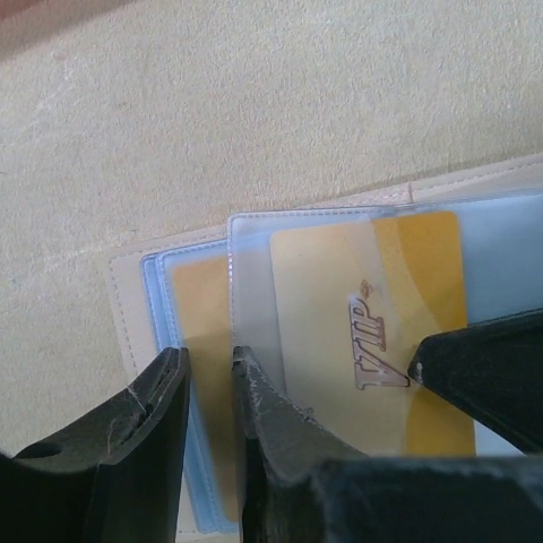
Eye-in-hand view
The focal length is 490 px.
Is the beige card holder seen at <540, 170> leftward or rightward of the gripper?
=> right
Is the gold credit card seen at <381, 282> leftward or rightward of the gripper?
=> right
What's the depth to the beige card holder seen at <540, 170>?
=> ~15.1 cm
